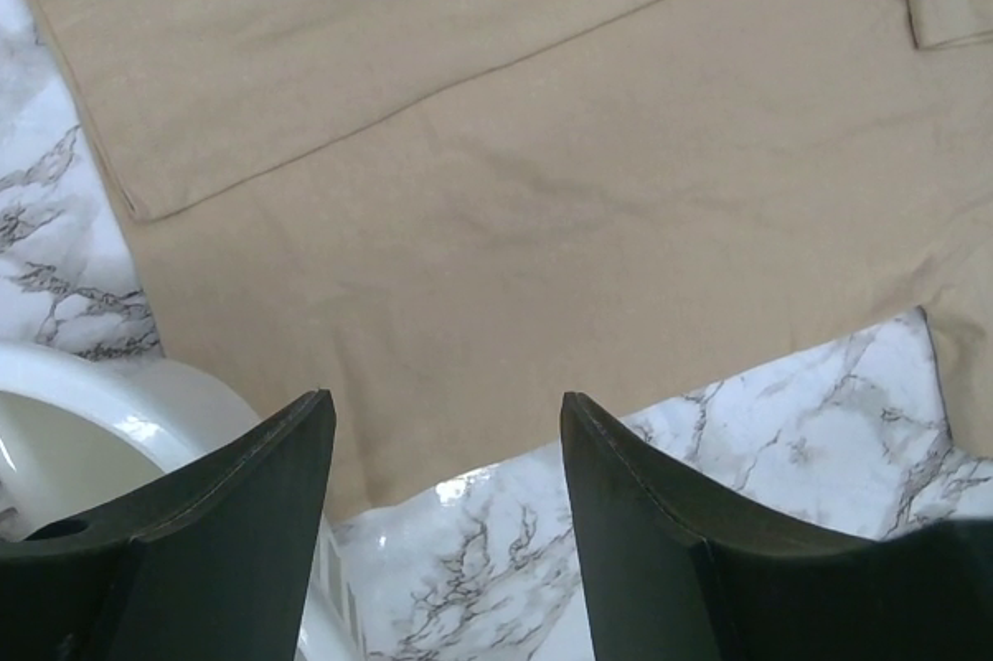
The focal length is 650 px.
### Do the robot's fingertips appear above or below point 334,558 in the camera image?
Above.

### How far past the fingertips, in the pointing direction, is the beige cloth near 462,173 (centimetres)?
18.8

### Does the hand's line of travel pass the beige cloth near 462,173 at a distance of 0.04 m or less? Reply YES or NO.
NO.

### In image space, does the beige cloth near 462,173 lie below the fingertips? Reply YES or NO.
NO.

